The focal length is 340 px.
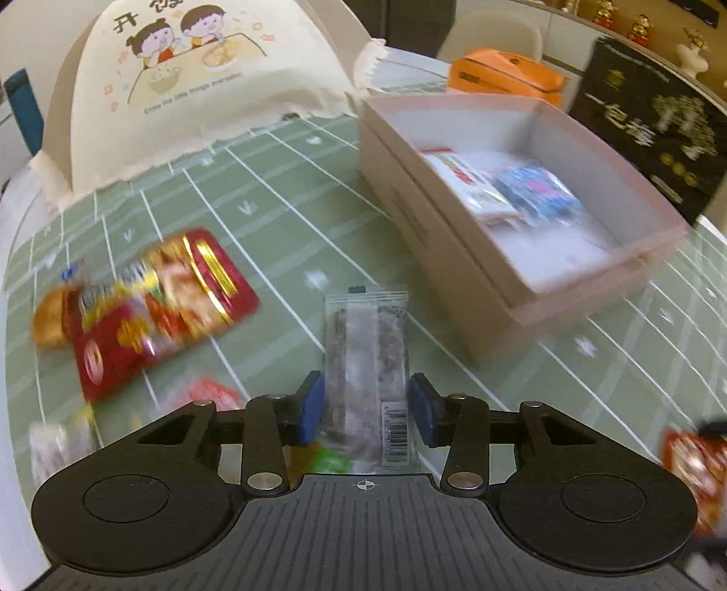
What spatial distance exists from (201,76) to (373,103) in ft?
0.734

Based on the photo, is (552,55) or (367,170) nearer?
(367,170)

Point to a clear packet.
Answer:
[367,359]

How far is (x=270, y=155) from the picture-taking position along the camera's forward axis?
0.299 m

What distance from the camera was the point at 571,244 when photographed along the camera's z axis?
232 mm

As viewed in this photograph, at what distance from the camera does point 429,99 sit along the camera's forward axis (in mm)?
241

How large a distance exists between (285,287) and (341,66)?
0.308 meters

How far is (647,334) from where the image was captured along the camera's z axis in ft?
0.613

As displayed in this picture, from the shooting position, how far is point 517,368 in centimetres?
17.5

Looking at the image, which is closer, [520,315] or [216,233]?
[520,315]

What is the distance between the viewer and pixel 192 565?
3.7cm

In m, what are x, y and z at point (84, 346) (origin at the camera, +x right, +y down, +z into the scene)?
(-0.174, 0.029, 0.157)

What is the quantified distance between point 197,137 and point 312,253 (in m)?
0.232

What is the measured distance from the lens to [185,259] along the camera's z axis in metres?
0.207

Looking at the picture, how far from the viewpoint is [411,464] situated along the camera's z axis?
13.7 centimetres

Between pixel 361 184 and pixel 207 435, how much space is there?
0.766 ft

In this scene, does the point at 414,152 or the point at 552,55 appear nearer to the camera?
the point at 414,152

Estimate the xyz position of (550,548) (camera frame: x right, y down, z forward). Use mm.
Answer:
(31, 42, 39)
